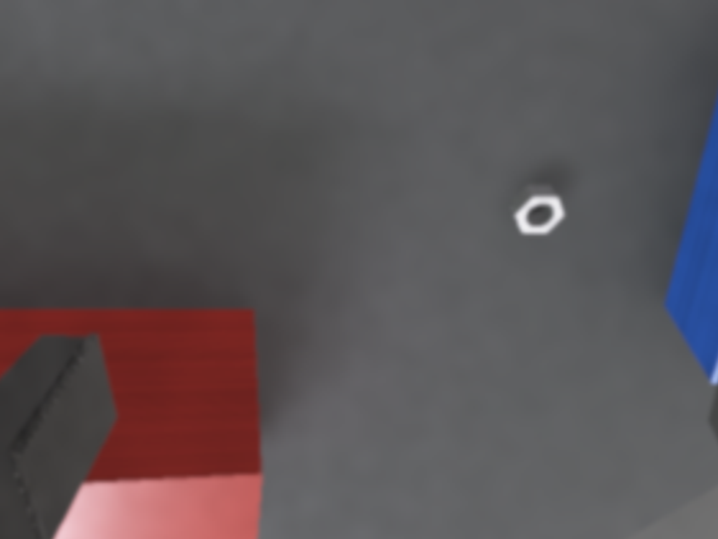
how far is the nut located at 542,215 from the block located at 134,509 in real life
(Unit: centimetres) Tell me briefly. Roughly 10.4 cm in a straight line.
distance camera the spot at pixel 218,203
(Unit: centimetres) Tell me briefly. It's 16.3 cm away.
what depth is the block located at 134,509 at
(Unit: centimetres) Tell me briefly. I'd estimate 15.1 cm.
